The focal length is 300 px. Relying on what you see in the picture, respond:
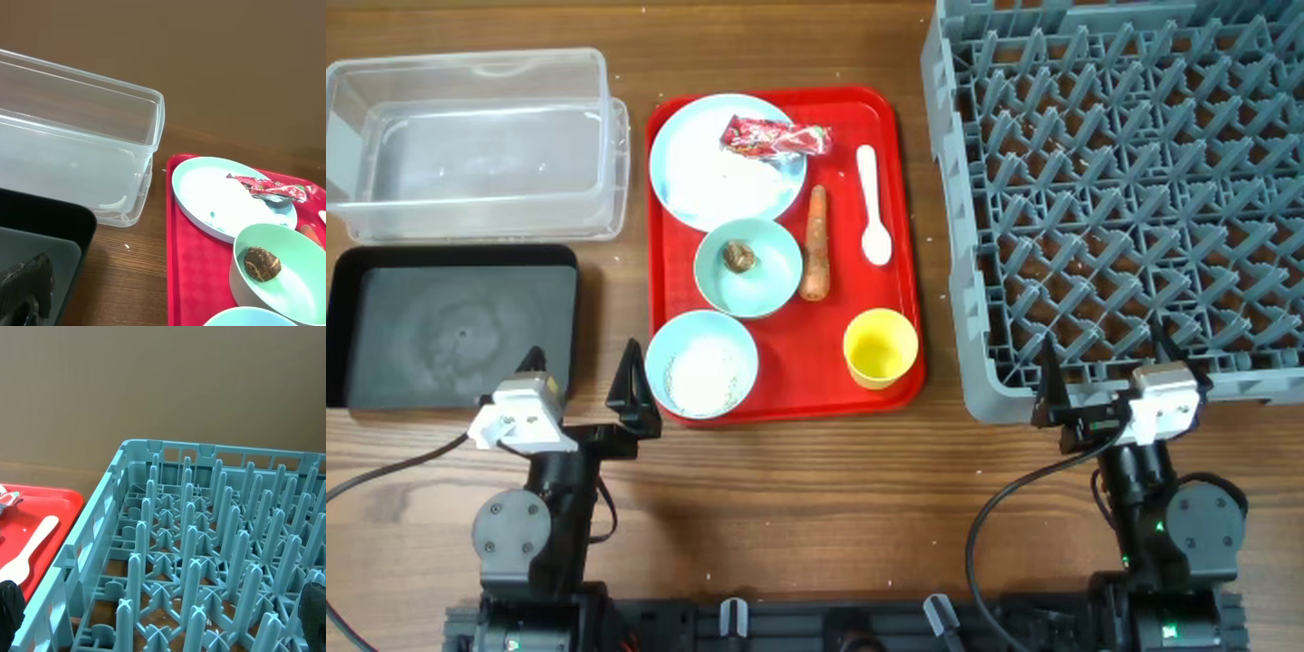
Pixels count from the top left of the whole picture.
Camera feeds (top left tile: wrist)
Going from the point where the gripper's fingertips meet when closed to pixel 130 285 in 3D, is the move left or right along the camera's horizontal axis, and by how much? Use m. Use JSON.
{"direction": "left", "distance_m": 0.040}

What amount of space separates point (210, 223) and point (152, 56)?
335 mm

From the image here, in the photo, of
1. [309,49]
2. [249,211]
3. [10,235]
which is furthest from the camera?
[309,49]

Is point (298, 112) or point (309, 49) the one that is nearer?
point (309, 49)

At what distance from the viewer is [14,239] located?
0.952ft

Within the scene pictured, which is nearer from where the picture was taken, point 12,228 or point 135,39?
point 12,228

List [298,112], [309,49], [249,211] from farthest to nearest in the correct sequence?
[298,112] → [309,49] → [249,211]

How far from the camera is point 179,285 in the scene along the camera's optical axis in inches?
11.29

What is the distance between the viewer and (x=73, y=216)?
294 millimetres

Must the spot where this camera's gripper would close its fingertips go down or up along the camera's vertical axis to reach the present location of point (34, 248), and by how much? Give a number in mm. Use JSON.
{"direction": "down", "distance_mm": 45}

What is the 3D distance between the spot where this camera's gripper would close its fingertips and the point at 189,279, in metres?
0.218

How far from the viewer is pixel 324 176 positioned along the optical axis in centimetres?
57.7

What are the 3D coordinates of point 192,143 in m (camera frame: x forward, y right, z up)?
(0.557, 0.057, 0.037)

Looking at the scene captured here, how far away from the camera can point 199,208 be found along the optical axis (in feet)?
1.252

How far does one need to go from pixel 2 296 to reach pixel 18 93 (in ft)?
1.416

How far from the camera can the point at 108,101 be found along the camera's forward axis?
44.8 centimetres

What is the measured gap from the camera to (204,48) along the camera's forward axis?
1.741ft

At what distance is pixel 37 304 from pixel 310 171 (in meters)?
0.594

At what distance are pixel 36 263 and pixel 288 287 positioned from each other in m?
0.288

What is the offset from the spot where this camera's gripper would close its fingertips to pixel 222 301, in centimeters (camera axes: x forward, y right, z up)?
(18.6, 4.7, -10.2)

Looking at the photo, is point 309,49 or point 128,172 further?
point 309,49

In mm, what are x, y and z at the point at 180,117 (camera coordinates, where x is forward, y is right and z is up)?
(603, 38, 93)

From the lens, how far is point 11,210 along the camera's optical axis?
0.966ft

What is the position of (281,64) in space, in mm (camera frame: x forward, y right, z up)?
(536, 227, 188)

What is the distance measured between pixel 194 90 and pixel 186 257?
35.5 cm

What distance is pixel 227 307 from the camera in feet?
0.907

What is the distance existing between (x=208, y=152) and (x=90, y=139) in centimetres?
30.0
